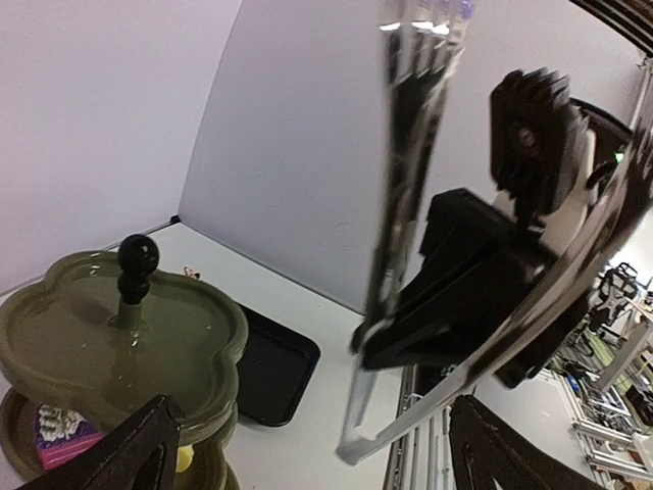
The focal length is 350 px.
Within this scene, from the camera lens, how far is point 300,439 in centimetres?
46.7

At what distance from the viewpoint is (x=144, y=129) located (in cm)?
68.5

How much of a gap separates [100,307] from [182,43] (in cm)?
65.7

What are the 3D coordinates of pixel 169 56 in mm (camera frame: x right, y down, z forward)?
(-319, -398, 640)

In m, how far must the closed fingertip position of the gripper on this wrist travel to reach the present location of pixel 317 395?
0.520

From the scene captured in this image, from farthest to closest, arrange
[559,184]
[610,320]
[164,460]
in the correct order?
[610,320] → [559,184] → [164,460]

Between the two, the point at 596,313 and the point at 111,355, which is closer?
the point at 111,355

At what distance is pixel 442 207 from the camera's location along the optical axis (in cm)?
17.4

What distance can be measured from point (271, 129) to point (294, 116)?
6.7 cm

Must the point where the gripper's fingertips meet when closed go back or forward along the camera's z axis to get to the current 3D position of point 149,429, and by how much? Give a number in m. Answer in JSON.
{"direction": "back", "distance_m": 0.019}

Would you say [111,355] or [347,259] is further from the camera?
[347,259]

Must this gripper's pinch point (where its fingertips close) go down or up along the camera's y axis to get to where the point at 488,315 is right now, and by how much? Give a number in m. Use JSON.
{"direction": "up", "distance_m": 0.020}

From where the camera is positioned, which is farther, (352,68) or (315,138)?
(315,138)

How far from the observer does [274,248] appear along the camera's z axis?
94.4cm

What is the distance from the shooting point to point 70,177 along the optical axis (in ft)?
1.774

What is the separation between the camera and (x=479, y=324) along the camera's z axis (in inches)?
5.85

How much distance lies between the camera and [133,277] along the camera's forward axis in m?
0.208

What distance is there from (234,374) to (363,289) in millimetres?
710

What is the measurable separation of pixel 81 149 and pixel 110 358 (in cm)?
52.0

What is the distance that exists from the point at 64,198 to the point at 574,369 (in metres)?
4.405

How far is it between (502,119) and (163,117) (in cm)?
78.4

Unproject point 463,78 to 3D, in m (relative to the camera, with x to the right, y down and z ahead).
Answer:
(0.339, -0.371, 0.694)

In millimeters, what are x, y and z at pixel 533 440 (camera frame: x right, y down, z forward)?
(485, 449, 584)

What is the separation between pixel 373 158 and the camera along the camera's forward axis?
80.7 cm

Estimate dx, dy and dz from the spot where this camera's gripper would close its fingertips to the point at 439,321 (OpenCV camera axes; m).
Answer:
(0.050, -0.020, 0.039)

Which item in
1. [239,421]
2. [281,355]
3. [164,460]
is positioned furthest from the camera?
[281,355]

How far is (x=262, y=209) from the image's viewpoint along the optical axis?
0.918 metres
